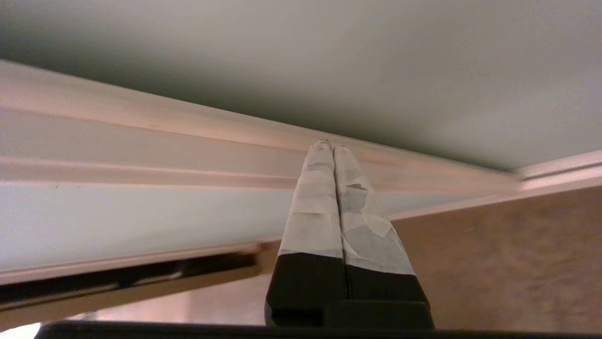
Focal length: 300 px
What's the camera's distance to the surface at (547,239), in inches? Around 24.3 inches.
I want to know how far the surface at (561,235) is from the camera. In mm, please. Depth: 603 millimeters.
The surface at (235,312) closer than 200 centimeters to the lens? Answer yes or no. yes
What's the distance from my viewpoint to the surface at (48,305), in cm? 76.9 centimeters, roughly.
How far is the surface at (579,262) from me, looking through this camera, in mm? About 583 millimeters from the camera.
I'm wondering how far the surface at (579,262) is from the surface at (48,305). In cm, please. Approximately 121.8 centimeters.
